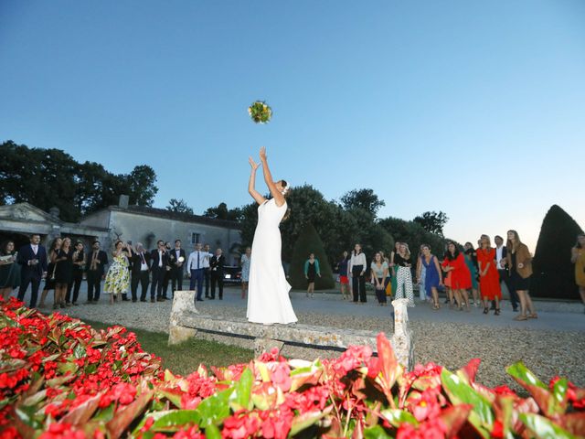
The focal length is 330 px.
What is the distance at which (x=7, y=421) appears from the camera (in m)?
1.06

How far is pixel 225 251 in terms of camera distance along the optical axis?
4306cm

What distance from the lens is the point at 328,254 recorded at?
37.2 meters

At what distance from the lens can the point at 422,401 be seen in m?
0.98

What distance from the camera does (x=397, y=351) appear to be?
3.48 meters

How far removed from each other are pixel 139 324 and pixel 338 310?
5808 mm

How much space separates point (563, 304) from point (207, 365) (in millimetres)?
15693

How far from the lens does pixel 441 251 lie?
71.8 metres

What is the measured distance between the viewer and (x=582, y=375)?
14.4 feet

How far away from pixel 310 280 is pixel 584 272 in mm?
10539

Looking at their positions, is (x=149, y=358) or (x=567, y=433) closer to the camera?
(x=567, y=433)

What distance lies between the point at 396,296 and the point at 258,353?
8.31 metres

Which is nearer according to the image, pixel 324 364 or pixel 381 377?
pixel 381 377

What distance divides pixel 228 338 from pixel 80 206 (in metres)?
58.4

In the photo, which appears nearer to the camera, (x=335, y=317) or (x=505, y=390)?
(x=505, y=390)

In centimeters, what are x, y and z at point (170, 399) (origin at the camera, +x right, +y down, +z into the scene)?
(-46, 68, 124)

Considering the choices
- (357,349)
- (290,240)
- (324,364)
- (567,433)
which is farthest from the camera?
(290,240)

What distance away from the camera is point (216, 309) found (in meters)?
10.2

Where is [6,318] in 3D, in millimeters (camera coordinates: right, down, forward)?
(-2494, 866, 2869)

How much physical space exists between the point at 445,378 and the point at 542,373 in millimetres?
4731

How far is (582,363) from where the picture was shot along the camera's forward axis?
4.89 m

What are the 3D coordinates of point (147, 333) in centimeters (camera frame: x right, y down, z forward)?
(-292, 230, 663)

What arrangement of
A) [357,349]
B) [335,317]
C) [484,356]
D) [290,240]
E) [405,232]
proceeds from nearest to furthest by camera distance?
[357,349] < [484,356] < [335,317] < [290,240] < [405,232]
